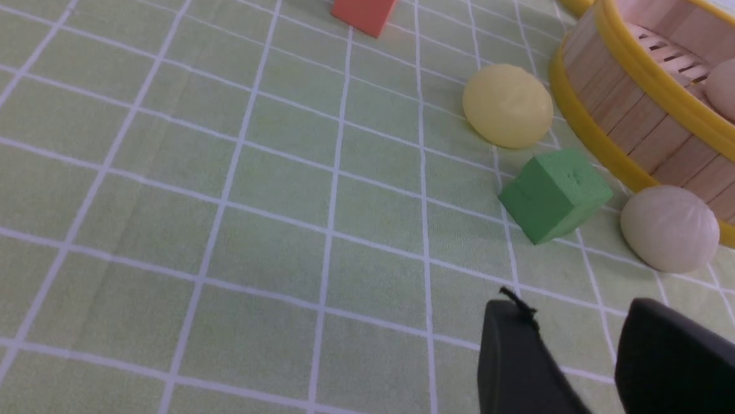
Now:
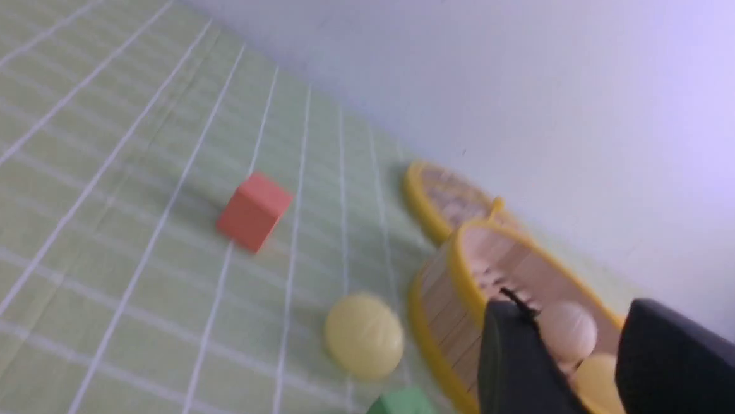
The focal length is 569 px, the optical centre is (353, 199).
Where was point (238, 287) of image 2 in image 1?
[365, 69]
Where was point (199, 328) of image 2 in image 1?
[333, 108]
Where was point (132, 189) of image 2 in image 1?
out of view
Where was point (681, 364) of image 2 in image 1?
on the gripper
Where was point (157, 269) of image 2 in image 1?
[281, 56]
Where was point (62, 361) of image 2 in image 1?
[210, 140]
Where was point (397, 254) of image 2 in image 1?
[532, 29]
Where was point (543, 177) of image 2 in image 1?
out of view
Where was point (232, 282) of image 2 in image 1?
[358, 65]
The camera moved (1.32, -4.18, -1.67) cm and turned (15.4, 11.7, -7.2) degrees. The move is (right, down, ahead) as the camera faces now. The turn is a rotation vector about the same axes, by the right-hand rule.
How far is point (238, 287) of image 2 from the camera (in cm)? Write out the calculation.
Same point in image 1: (365, 69)
Lens distortion: small
With the camera's turn undone = (365, 69) rotated by (-15.4, -11.7, 7.2) degrees = (255, 219)
Disparity in y = 219 - 287 = -68 px
Pixels from centre = 219 - 199 = 20 px
Depth = (focal length · move down - pixels from centre · move ahead) / disparity = (569 · (-4.18) - 20 · (-1.67)) / (-68) = (-2378.42 - (-33.4)) / (-68) = -2345.02 / (-68) = 34.5 cm
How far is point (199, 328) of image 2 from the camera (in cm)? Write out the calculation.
Same point in image 1: (333, 108)
Lens distortion: small
With the camera's turn undone = (333, 108) rotated by (-15.4, -11.7, 7.2) degrees = (217, 252)
Disparity in y = 252 - 328 = -76 px
Pixels from centre = 252 - 199 = 53 px
Depth = (focal length · move down - pixels from centre · move ahead) / disparity = (569 · (-4.18) - 53 · (-1.67)) / (-76) = (-2378.42 - (-88.51)) / (-76) = -2289.91 / (-76) = 30.1 cm
